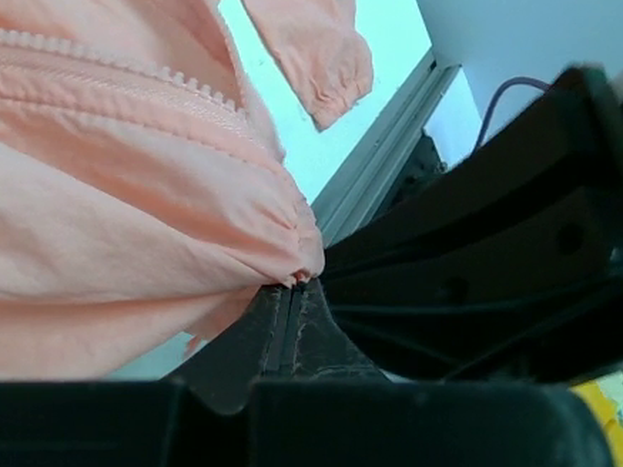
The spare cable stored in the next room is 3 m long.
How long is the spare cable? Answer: 3 m long.
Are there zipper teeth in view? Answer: Yes, a row of zipper teeth is visible.
Which is at less depth: the sleeve cuff located at (330, 79) or the point at (111, 328)? Answer: point at (111, 328)
Is the zipper teeth located at (84, 57) further back in the scene than the point at (325, 234)? Answer: no
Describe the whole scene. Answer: A black gripper is pinching the gathered edge of a peach-coloured garment with a zipper. Another part of the peach fabric, which looks like a sleeve end, lies on a pale surface behind it. A grey metal-looking edge runs along that surface, and there is a bit of yellow in the lower right corner.
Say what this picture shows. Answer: It shows a black gripper holding the edge of a peach garment over a pale surface.
